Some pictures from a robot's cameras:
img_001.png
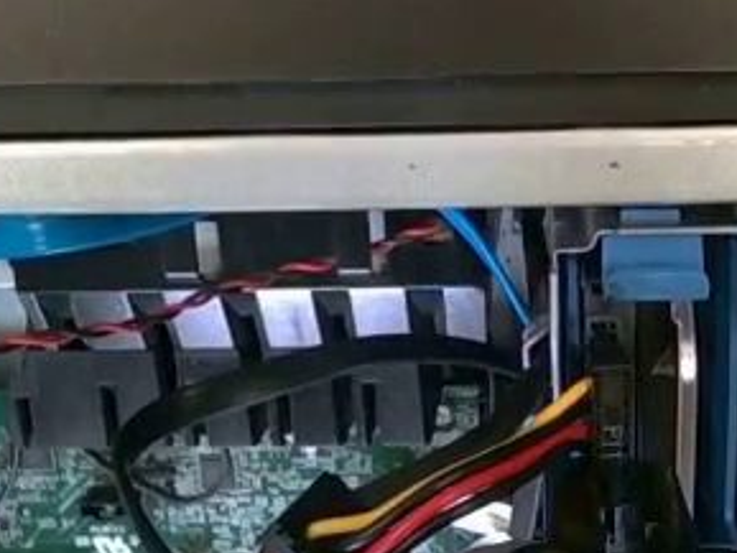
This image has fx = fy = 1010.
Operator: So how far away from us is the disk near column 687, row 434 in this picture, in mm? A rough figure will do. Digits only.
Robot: 167
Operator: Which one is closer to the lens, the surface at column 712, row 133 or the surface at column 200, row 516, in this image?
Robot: surface at column 712, row 133
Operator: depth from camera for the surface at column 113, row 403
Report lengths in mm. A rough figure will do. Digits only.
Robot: 249
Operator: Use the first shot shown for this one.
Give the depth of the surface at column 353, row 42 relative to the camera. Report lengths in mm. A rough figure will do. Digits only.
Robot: 135
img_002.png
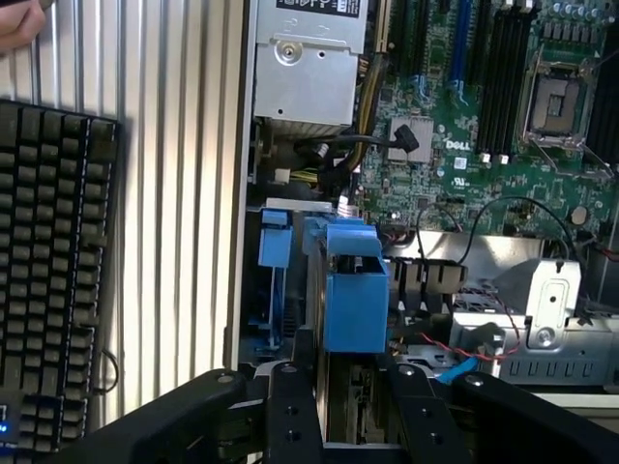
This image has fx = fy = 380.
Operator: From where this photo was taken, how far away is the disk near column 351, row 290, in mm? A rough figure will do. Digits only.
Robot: 119
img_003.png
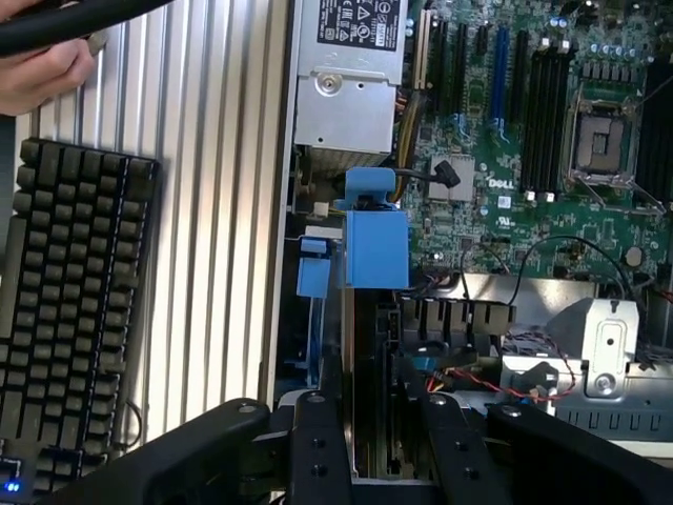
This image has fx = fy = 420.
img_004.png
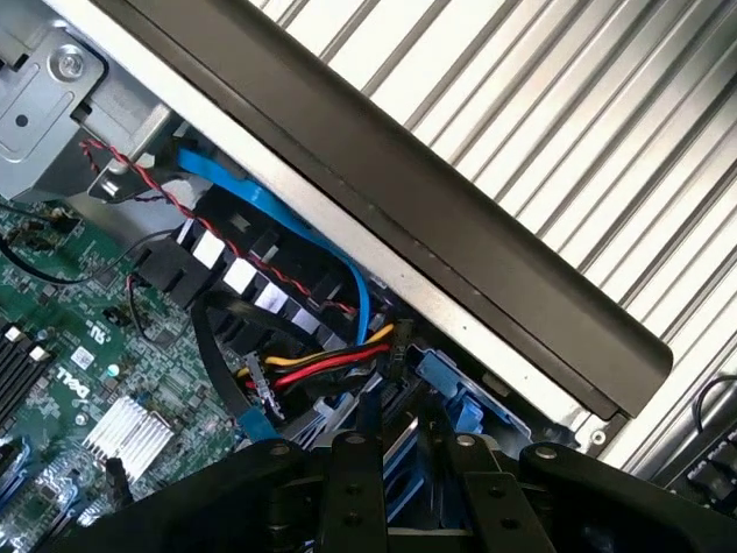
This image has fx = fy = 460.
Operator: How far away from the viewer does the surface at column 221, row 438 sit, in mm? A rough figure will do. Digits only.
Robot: 310
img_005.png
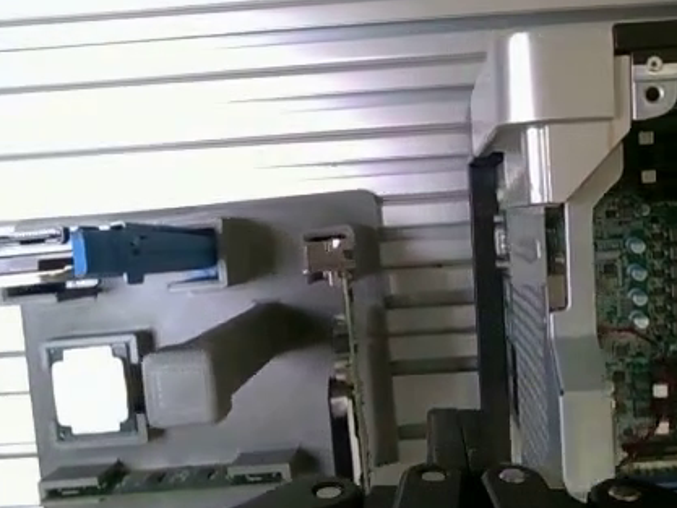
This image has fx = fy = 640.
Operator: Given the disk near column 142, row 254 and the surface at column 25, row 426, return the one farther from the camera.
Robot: surface at column 25, row 426
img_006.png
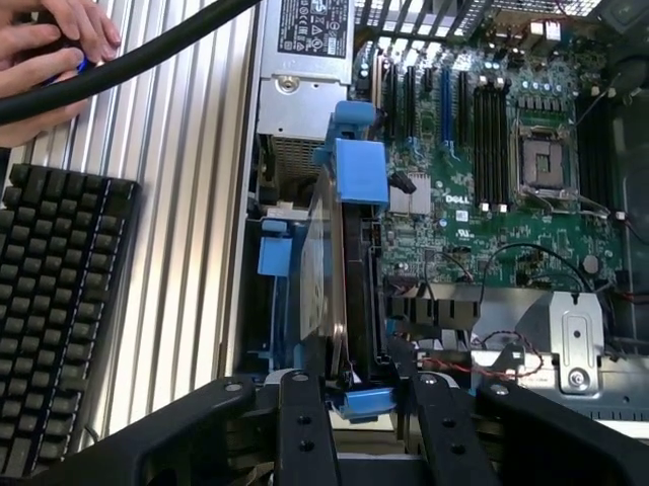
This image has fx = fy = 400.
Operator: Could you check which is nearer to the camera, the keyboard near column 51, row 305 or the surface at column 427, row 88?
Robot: keyboard near column 51, row 305
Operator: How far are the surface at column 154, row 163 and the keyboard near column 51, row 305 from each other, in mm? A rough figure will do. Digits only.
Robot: 180
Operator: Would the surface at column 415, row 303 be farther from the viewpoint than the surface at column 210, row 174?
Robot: no
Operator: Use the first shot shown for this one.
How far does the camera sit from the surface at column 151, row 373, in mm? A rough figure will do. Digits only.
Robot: 243
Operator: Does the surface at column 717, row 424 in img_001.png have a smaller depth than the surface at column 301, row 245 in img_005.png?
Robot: yes
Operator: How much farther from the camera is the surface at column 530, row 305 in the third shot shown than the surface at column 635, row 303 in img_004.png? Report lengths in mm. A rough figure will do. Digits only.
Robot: 114
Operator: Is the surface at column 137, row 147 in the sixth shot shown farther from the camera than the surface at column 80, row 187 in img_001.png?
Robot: yes
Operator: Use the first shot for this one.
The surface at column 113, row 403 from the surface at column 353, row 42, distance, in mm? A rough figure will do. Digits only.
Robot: 140
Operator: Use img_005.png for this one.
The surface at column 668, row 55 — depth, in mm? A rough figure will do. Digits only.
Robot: 193
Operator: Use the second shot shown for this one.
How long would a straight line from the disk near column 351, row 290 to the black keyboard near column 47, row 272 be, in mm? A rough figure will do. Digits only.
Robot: 376
